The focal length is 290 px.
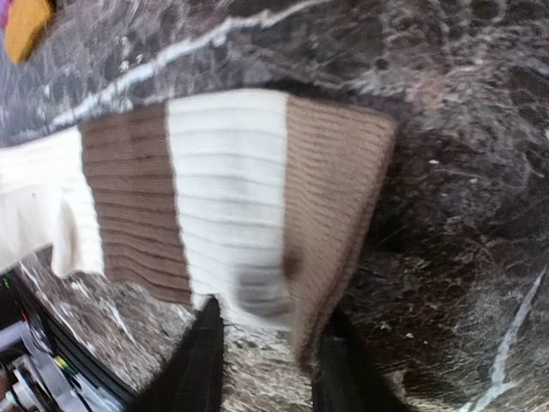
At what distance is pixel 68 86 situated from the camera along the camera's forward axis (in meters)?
0.13

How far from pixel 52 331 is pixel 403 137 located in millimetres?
383

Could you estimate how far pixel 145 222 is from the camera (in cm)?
11.4

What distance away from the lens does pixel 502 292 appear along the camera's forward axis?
6.2 cm

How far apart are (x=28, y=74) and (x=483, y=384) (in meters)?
0.31

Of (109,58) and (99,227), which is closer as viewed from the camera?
(109,58)

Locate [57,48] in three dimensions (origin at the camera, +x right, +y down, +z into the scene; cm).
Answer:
(-12.4, -9.4, 12.7)

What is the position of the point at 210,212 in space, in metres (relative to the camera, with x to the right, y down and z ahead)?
(-0.019, 0.002, 0.097)

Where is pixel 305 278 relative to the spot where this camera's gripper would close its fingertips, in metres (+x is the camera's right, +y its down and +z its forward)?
(0.011, -0.009, 0.004)

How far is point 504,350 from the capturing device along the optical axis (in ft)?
0.21

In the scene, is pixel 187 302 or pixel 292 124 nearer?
pixel 292 124

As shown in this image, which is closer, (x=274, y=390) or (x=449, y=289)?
(x=449, y=289)

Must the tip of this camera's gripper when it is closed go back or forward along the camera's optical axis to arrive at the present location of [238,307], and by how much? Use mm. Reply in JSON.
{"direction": "forward", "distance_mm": 22}

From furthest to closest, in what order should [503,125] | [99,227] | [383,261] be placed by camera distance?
[99,227]
[383,261]
[503,125]

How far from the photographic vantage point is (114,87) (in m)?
0.11

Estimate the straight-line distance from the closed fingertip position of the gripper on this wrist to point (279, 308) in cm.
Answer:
1.5

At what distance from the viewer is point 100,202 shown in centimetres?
12.7

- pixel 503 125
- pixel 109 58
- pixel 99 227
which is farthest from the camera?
pixel 99 227

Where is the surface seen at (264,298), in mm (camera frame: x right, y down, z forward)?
(0, 31, 96)

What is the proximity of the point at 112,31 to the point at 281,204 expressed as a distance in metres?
0.11

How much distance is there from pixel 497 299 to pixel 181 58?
0.415 feet

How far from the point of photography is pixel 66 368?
0.28 m

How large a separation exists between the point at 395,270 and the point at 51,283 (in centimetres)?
27.3

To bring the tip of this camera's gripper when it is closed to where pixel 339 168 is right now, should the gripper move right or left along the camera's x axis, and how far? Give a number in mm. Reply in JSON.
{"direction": "right", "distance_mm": 17}

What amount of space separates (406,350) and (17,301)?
430mm

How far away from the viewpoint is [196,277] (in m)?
0.11

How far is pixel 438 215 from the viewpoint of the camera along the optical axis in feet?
0.22
